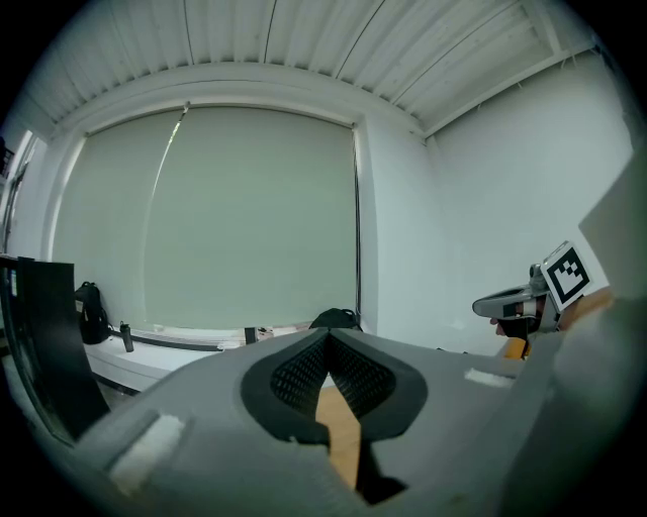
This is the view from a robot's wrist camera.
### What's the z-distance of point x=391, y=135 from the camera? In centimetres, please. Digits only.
129.1

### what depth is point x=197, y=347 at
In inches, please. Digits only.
34.1

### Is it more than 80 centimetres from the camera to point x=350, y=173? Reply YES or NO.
YES.

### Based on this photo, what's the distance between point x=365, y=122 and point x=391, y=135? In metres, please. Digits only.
0.327

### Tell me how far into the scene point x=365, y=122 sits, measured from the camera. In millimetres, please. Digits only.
1186

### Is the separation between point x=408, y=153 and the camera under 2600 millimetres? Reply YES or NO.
YES.

